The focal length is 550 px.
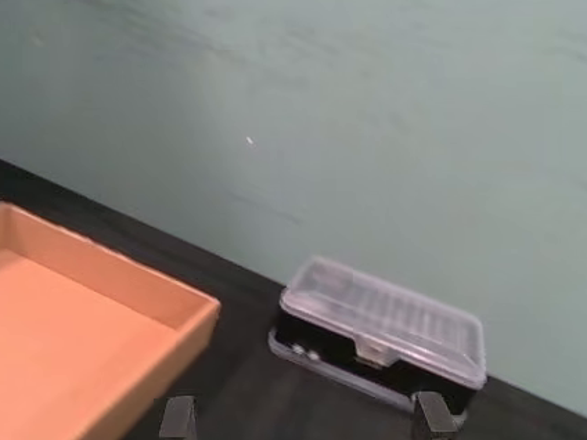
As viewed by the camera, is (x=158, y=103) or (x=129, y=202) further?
(x=129, y=202)

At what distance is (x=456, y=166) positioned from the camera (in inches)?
27.47

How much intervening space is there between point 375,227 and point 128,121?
0.421m

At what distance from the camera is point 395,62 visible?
0.686 m

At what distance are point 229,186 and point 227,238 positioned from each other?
8.6cm

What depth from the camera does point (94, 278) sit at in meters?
0.418

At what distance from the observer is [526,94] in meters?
0.647

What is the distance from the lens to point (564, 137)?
0.646 metres

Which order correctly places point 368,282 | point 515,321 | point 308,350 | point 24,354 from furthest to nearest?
point 515,321
point 368,282
point 308,350
point 24,354

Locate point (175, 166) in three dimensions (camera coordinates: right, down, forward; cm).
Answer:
(-18.6, -8.3, 84.6)

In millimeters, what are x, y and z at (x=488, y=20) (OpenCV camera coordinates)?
(223, -230, 637)

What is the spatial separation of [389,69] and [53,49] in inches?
21.50

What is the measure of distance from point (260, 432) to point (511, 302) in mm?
488

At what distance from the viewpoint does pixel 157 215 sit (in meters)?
0.889

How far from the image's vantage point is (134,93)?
0.833 meters

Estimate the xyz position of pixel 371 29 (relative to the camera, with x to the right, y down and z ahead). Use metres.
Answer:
(0.096, -0.237, 0.684)

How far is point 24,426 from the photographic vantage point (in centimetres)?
29.0

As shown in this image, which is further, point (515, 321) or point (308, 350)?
point (515, 321)

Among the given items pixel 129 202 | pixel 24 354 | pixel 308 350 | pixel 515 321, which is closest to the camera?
pixel 24 354

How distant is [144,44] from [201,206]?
25.8cm

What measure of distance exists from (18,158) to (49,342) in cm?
72.4

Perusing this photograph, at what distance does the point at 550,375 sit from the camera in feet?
2.416

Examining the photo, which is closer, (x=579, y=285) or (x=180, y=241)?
(x=180, y=241)
